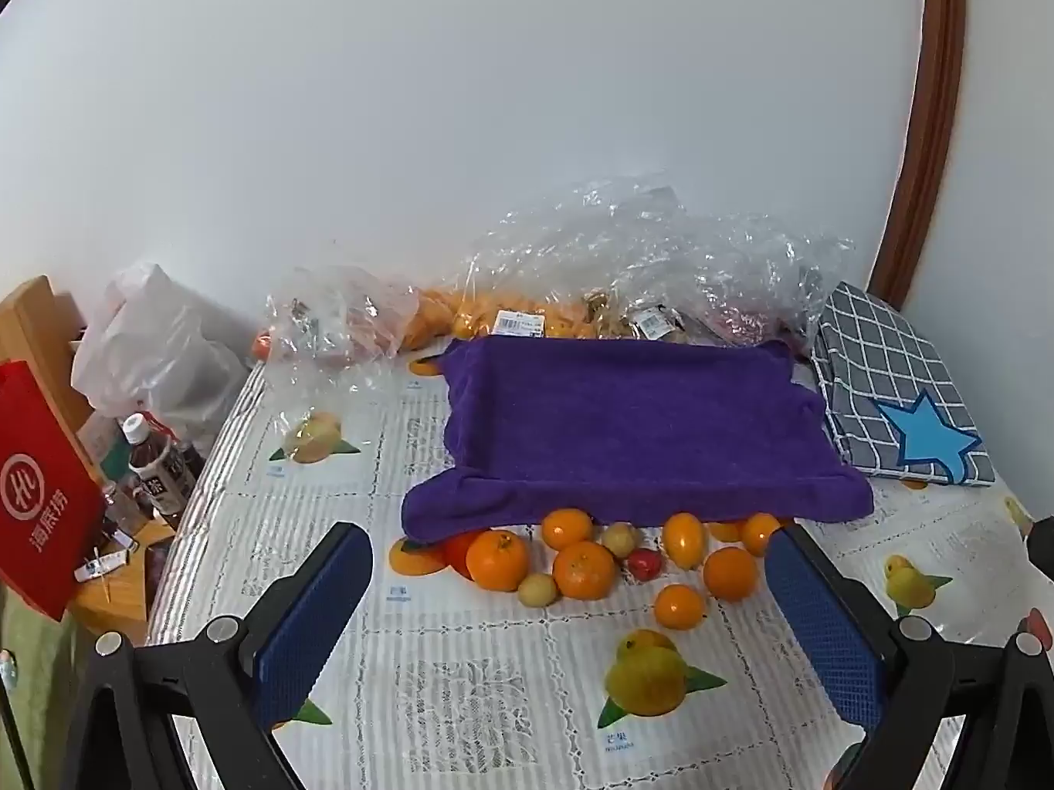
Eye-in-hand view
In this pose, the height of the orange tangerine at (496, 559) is three centimetres.
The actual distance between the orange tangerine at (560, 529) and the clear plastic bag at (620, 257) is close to thirty-seven centimetres.
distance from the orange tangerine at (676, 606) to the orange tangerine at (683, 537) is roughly six centimetres
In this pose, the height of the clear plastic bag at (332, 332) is nine centimetres.
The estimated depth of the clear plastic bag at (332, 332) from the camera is forty-four centimetres.
